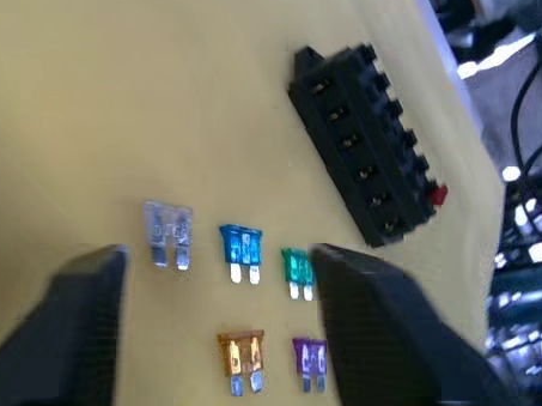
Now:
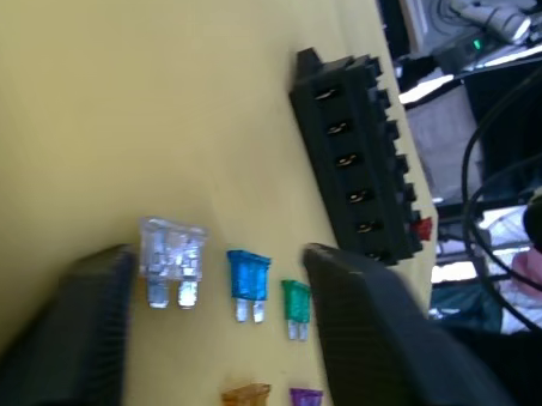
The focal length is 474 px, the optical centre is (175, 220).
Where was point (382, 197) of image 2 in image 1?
[386, 171]
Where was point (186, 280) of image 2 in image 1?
[181, 247]
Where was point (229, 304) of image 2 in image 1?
[223, 267]
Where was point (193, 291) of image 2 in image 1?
[188, 256]
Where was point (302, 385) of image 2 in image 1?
[302, 334]
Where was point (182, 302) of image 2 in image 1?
[178, 264]
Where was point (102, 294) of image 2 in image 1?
on the gripper
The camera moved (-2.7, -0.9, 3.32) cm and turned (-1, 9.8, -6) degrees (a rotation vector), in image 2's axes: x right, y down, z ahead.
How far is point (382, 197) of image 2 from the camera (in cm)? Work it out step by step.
Match in image 1: (386, 171)
Lens distortion: small
Corrected for the turn = (386, 171) rotated by (1, -9.8, 6) degrees = (299, 183)
Disparity in x = 299 - 382 = -83 px
Pixels from centre = 299 - 175 = 124 px
Depth = (focal length * move right - pixels from centre * move ahead) / disparity = (474 * (-2.7) - 124 * 3.32) / (-83) = (-1279.8 - 411.68) / (-83) = -1691.48 / (-83) = 20.4 cm
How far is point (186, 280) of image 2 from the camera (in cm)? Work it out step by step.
Match in image 1: (181, 247)
Lens distortion: small
Corrected for the turn = (181, 247) rotated by (1, -9.8, 6) degrees = (97, 235)
Disparity in x = 97 - 186 = -89 px
Pixels from centre = 97 - 175 = -78 px
Depth = (focal length * move right - pixels from centre * move ahead) / disparity = (474 * (-2.7) - (-78) * 3.32) / (-89) = (-1279.8 - (-258.96)) / (-89) = -1020.84 / (-89) = 11.5 cm
